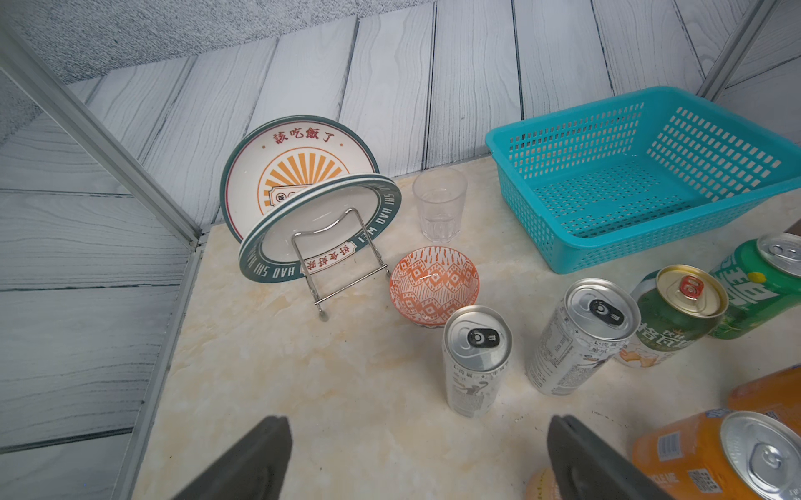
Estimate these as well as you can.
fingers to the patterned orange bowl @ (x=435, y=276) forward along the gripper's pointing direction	29.2 cm.
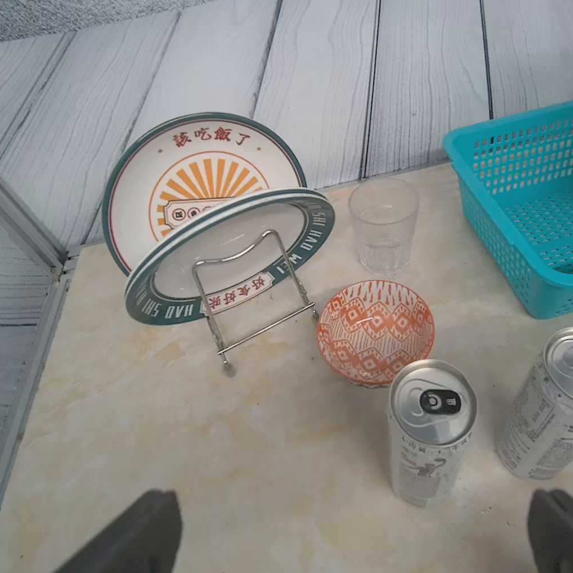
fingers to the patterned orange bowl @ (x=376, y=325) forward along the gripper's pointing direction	29.2 cm.
